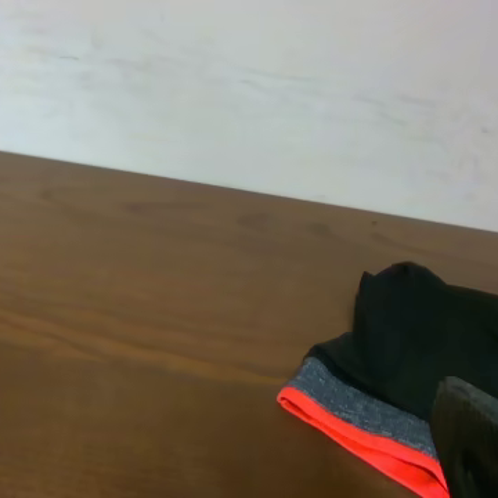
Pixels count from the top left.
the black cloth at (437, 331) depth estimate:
359 millimetres
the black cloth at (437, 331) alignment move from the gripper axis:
181 millimetres right, 139 millimetres down
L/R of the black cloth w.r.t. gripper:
right
